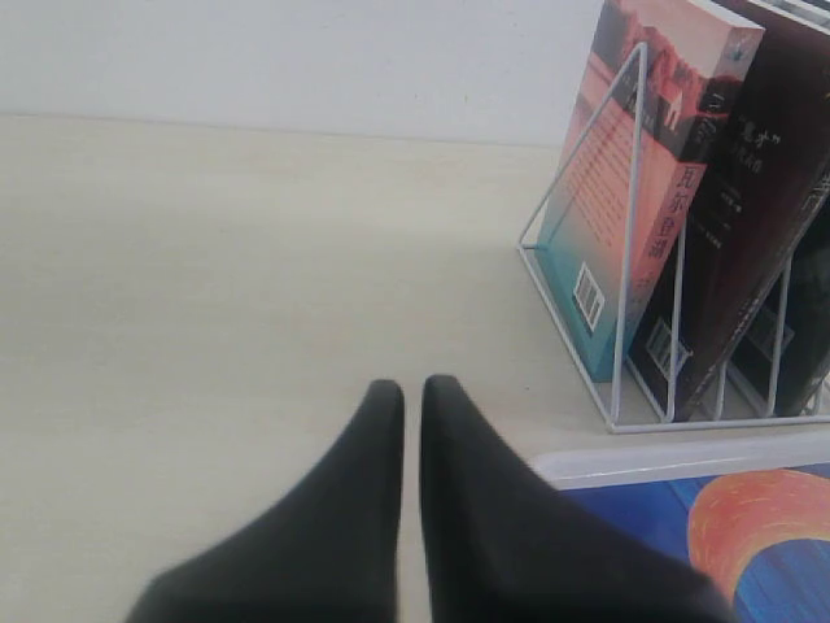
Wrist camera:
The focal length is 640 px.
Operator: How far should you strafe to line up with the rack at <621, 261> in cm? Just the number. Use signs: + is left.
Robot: -12.1
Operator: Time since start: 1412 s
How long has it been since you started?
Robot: It has been 1412 seconds since I started.
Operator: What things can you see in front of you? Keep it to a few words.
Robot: Books, a white wire rack, a blue and orange item, a pale tabletop
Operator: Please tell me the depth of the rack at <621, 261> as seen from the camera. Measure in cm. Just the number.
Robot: 37.5
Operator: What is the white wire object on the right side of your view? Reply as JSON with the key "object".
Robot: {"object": "wire book rack"}
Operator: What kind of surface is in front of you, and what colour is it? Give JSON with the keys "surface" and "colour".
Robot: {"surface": "tabletop", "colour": "pale beige"}
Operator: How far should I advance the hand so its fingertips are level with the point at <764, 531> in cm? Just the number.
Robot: 15.1
